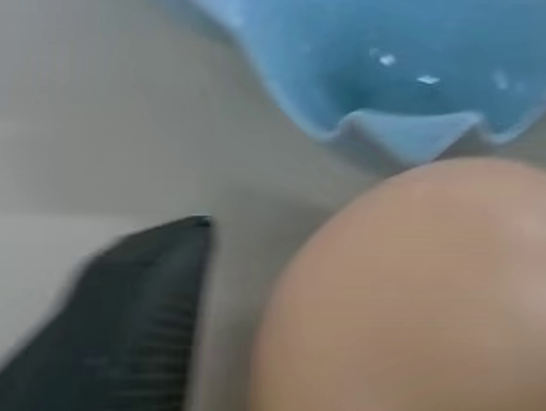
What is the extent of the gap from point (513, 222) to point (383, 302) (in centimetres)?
1.6

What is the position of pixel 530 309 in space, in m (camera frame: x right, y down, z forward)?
(0.026, 0.010, 0.071)

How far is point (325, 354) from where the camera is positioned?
0.250ft

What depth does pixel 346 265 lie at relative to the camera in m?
0.079

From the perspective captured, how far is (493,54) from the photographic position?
12.5cm

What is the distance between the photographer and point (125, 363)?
0.226ft

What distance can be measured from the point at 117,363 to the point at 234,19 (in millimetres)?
66

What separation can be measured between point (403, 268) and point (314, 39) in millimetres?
66

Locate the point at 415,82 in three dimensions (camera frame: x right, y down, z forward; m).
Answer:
(0.026, -0.023, 0.133)

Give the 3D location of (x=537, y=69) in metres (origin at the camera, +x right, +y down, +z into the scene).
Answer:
(0.044, -0.023, 0.119)

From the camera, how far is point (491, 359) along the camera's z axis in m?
0.070

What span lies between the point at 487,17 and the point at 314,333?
0.243 ft

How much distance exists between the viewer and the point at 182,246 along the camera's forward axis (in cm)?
8.6

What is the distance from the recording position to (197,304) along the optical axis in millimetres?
89

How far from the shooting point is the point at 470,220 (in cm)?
7.6

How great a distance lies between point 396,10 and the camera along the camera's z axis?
0.131 m

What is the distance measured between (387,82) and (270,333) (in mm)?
65
